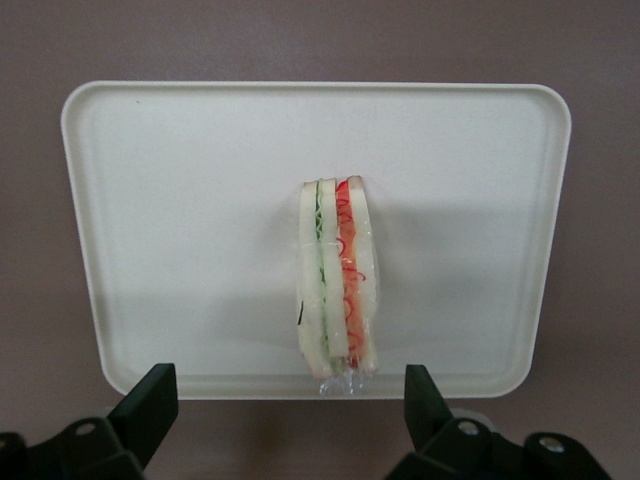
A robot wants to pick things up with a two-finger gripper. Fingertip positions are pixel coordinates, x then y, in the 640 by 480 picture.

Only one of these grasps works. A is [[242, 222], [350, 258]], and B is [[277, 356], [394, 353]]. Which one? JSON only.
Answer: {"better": "B", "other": "finger_hits_object"}

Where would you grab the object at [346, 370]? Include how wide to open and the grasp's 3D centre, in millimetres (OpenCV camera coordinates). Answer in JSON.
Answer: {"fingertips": [[292, 308], [385, 306]], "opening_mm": 62, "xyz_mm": [11, 41, 256]}

